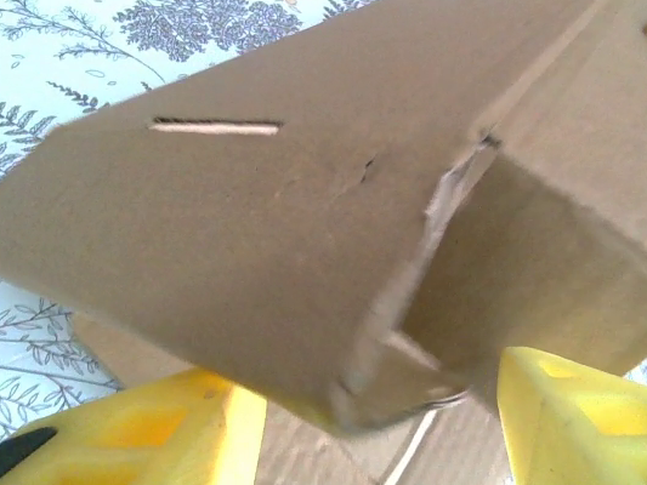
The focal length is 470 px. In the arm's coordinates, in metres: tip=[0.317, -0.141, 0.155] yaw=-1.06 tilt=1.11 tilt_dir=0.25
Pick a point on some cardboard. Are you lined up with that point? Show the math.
Cardboard: pixel (271, 257)
Where the gripper would land if lowered vertically: (236, 449)
Gap right in the image ≈ -0.028 m (measured in the arm's xy plane; from this camera angle, the point appears right of the landing spot)
Gap up in the image ≈ 0.016 m
Image right, in the arm's axes = (cos(yaw), sin(yaw)) = (cos(-1.06), sin(-1.06)) = (0.489, -0.872)
Image up, in the arm's axes = (-sin(yaw), cos(yaw)) = (0.872, 0.489)
Move = gap right * image right + gap up * image up = -0.028 * (0.489, -0.872) + 0.016 * (0.872, 0.489) = (0.000, 0.032) m
New position = tip + move = (0.317, -0.141) + (0.000, 0.032) = (0.317, -0.109) m
Distance to move = sqrt(0.000^2 + 0.032^2) = 0.032 m
Lined up (within 0.02 m)? 0.032 >= 0.02, so no
